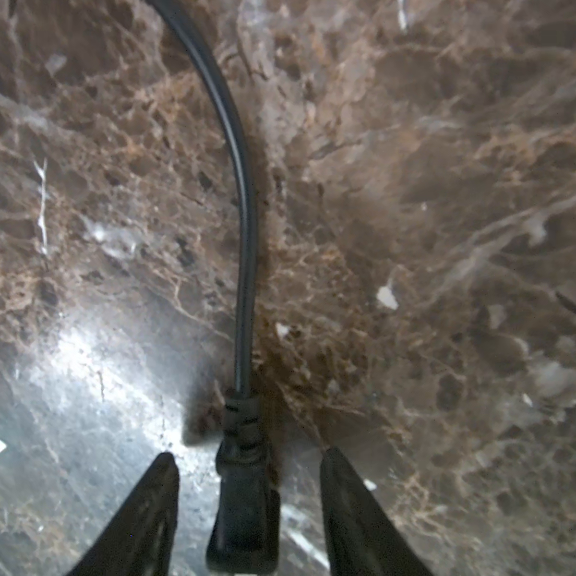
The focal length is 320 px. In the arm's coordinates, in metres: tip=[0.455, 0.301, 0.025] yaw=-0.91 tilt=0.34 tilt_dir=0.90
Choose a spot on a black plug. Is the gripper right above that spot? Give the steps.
Black plug: at (244, 536)
Going straight down, the gripper lands at: (249, 470)
Error right in the picture ≈ -0.001 m
Error up in the picture ≈ -0.007 m
Picture right, in the arm's axes = (cos(yaw), sin(yaw)) = (cos(-0.91), sin(-0.91)) = (0.614, -0.790)
Picture up, in the arm's axes = (-sin(yaw), cos(yaw)) = (0.790, 0.614)
Move = error right · picture right + error up · picture up = -0.001 · (0.614, -0.790) + (-0.007) · (0.790, 0.614) = (-0.006, -0.004) m
Target = tip + move = (0.455, 0.301) + (-0.006, -0.004) = (0.449, 0.297) m
Length of the move = √((-0.006)² + (-0.004)²) = 0.007 m
Lined up (within 0.02 m)? 0.007 < 0.02, so yes
